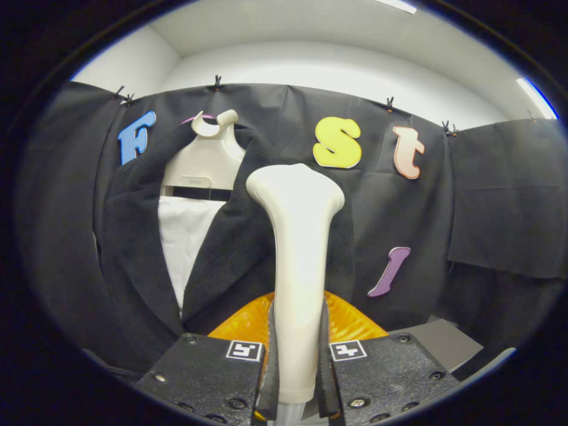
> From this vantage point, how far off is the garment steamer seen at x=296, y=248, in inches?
4.6 in
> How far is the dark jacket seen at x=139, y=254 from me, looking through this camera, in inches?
7.4 in
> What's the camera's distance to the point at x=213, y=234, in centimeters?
19.8 cm
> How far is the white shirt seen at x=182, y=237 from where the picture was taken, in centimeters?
21.1 cm
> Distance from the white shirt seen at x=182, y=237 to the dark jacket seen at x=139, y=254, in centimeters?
6.9 cm
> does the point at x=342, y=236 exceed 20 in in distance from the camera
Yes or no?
No
